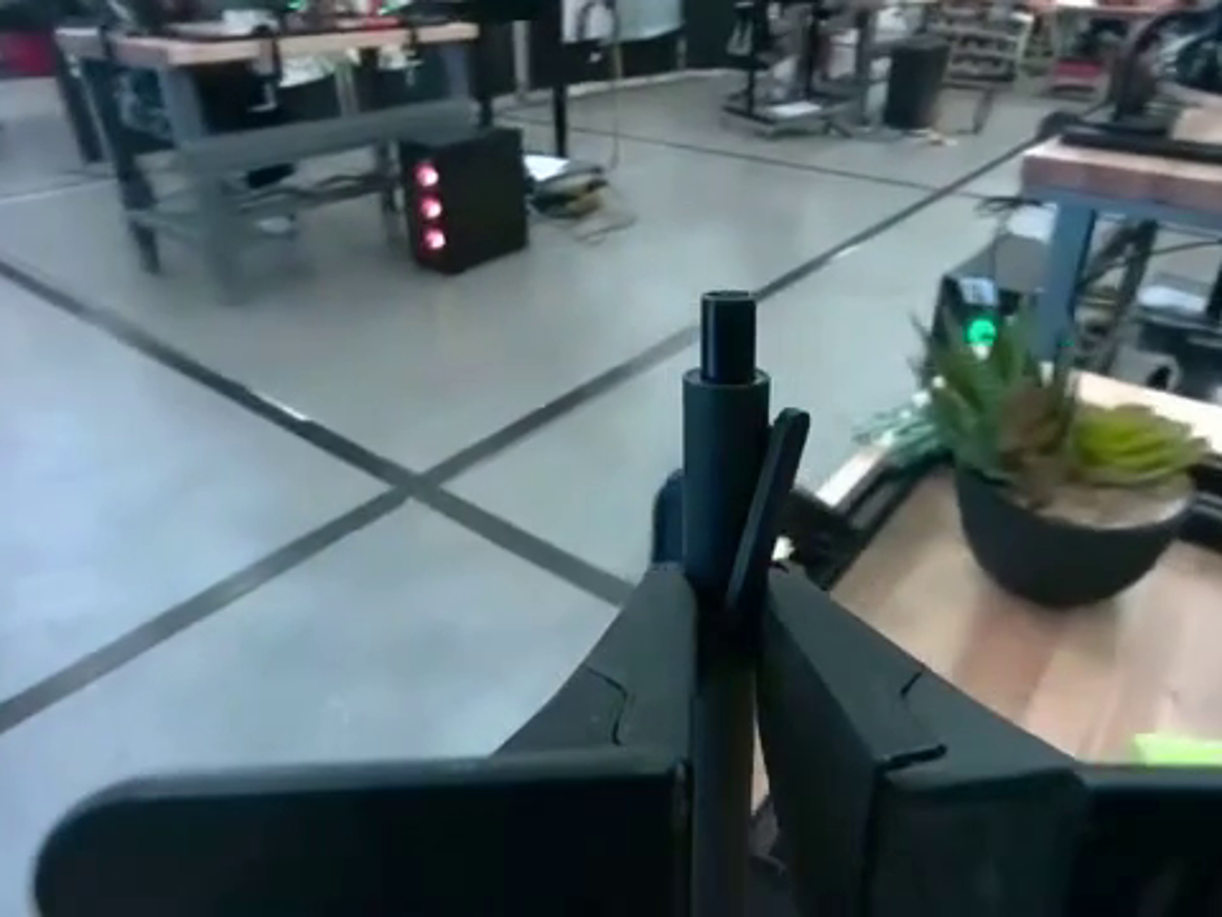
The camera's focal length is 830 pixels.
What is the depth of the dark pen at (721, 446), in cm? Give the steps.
Actual size ≈ 1.0 cm
Endpoints: (684, 445), (768, 448)
Size in the image = √((768 - 684)² + (448 - 445)²) = 84 px
Depth = focal length · actual size / size in the image = 830 · 1.0 / 84 = 9.9 cm
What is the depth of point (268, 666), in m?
1.471
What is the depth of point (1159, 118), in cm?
139.6
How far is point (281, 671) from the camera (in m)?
1.460
